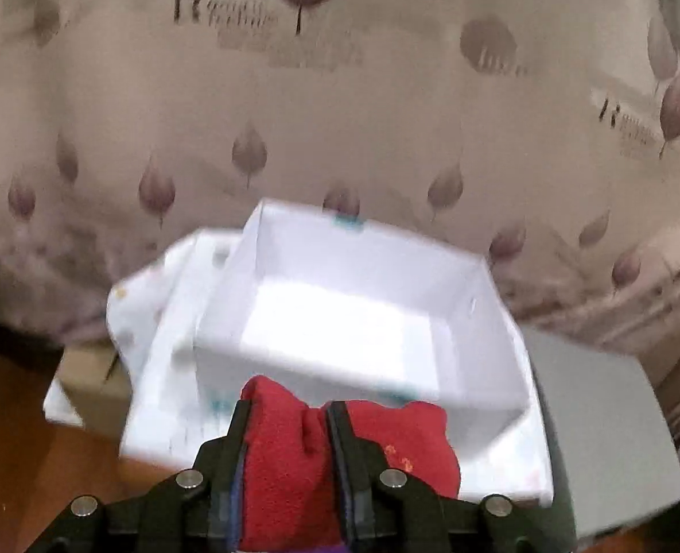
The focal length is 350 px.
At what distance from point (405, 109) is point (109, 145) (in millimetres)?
421

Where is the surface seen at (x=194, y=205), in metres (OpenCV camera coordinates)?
(-0.231, -0.119, 0.530)

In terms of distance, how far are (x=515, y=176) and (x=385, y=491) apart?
21.18 inches

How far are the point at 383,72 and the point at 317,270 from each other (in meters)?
0.276

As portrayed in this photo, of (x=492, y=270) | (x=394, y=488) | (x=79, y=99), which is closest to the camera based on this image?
(x=394, y=488)

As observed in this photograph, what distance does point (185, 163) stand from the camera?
1.572 ft

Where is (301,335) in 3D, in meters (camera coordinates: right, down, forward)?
(-0.045, 0.069, 0.414)

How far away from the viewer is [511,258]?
597 millimetres

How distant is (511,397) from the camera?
30.2 cm

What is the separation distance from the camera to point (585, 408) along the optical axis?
490 millimetres

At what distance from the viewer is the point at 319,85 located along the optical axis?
413 millimetres

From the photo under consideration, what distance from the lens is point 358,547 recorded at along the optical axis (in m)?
0.060

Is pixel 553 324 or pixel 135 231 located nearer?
pixel 135 231

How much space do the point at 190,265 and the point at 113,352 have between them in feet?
1.035

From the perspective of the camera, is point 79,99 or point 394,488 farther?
point 79,99

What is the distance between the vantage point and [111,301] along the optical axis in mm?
488

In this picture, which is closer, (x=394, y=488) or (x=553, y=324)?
(x=394, y=488)

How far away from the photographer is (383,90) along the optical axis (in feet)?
1.372

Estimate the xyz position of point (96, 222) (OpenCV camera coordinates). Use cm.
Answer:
(-40.1, -10.4, 48.8)

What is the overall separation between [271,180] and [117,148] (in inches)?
9.50

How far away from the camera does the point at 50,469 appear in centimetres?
52.2

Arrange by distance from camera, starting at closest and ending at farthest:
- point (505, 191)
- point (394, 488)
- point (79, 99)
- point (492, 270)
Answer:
point (394, 488)
point (79, 99)
point (505, 191)
point (492, 270)

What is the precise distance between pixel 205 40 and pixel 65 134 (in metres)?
0.254
